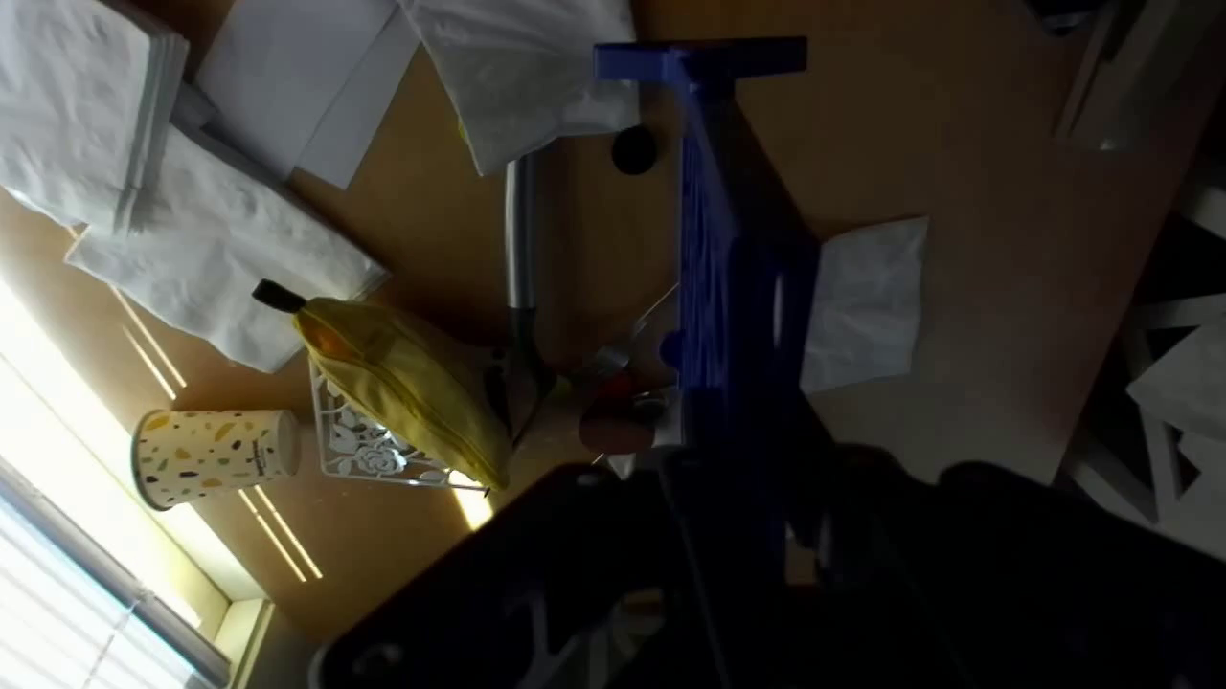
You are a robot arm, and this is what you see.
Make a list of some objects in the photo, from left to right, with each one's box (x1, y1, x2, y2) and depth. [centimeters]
white napkin: [0, 0, 187, 229]; 42.8 cm
white napkin: [65, 127, 387, 372]; 51.9 cm
patterned paper cup: [131, 411, 299, 510]; 59.4 cm
white paper sheet: [196, 0, 397, 180]; 44.7 cm
yellow zipper pouch: [253, 280, 511, 489]; 53.4 cm
white paper sheet: [298, 11, 420, 189]; 48.1 cm
white metal napkin holder: [309, 364, 486, 491]; 64.3 cm
white napkin: [400, 0, 639, 175]; 43.1 cm
black round cap: [611, 125, 658, 175]; 48.3 cm
white napkin: [801, 217, 928, 393]; 59.0 cm

